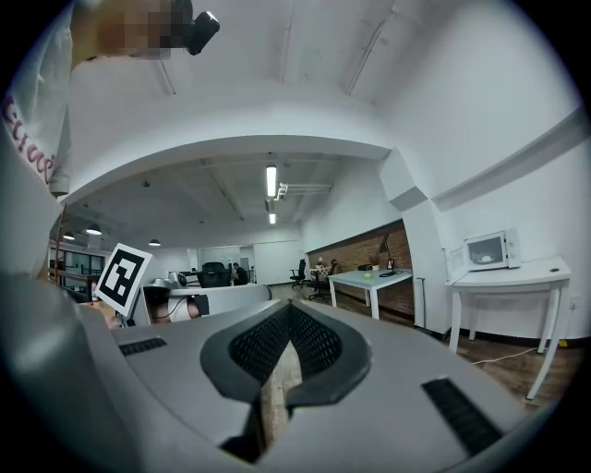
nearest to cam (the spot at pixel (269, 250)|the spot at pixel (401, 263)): spot at pixel (401, 263)
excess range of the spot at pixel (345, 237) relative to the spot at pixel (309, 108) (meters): 1.79
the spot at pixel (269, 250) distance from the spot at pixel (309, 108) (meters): 5.52
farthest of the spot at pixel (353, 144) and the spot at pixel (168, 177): spot at pixel (168, 177)
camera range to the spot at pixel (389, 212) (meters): 1.75
